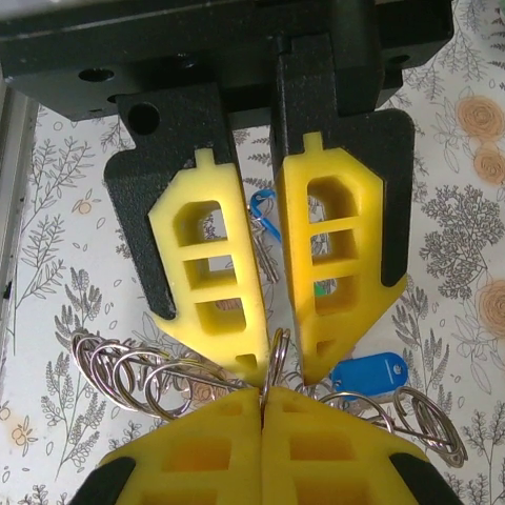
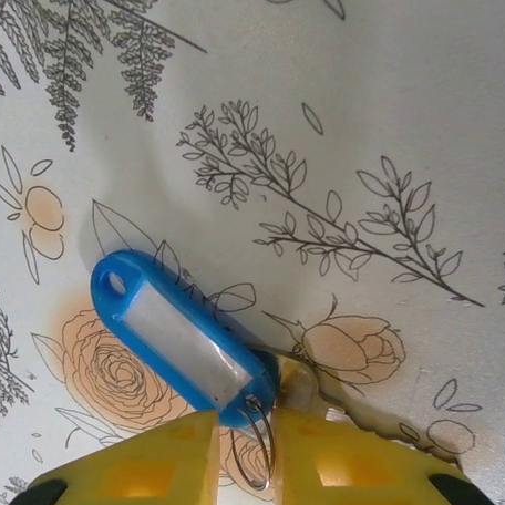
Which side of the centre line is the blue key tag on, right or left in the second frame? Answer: left
